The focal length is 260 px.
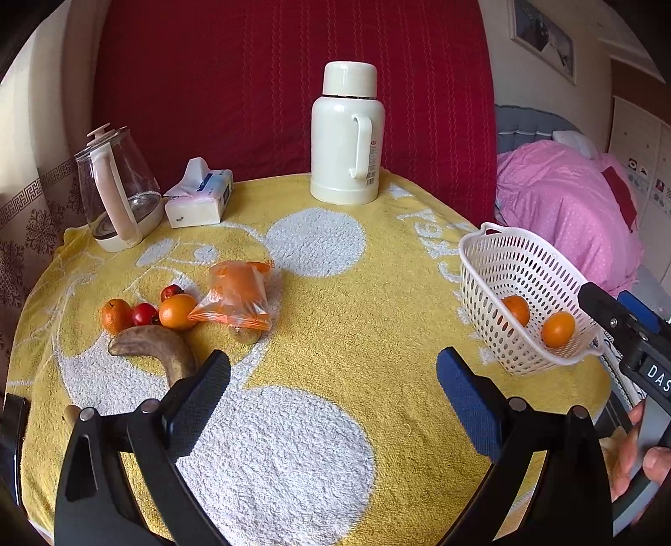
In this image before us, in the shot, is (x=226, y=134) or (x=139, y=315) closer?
(x=139, y=315)

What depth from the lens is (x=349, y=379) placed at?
0.647 feet

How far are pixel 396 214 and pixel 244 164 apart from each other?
64.1 centimetres

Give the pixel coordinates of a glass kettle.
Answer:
(115, 189)

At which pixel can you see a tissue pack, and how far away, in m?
(199, 195), 0.344 m

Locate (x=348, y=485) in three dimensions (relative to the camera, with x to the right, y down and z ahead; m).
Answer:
(0.010, 0.140, 0.132)

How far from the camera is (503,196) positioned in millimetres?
1080

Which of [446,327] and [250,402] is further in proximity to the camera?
[446,327]

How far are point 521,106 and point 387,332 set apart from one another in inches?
71.64

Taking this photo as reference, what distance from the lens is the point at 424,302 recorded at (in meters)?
0.262

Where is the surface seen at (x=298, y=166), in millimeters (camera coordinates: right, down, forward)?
(-120, -387, 842)

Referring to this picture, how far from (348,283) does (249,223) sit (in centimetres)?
19.2

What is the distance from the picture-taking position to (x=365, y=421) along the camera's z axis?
0.557 ft

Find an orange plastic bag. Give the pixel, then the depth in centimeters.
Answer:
(237, 298), 20.7 centimeters

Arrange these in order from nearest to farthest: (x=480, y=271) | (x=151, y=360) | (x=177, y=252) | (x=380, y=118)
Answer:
(x=151, y=360) < (x=480, y=271) < (x=177, y=252) < (x=380, y=118)

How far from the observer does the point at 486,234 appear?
9.57 inches

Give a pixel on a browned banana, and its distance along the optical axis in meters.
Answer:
(159,347), 0.180 meters

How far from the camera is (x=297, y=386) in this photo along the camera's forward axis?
0.626 ft

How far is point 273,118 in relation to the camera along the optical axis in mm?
747

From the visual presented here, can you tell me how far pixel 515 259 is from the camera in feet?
0.873

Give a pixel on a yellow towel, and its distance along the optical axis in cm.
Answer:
[357,319], 24.3 cm

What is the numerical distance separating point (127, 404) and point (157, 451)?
18.7 centimetres

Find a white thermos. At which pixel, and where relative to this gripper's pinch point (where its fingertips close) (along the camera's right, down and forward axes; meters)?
(347, 135), offset (0.022, -0.249, 0.217)
